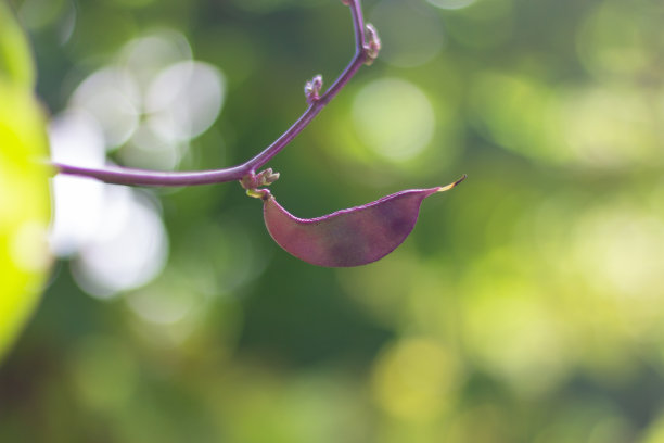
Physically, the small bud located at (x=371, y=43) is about 1.5 cm in length.
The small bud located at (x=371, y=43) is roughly 0.6 cm across.
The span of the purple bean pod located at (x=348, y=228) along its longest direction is 7.1 cm.
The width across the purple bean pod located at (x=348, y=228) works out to 2.0 cm.
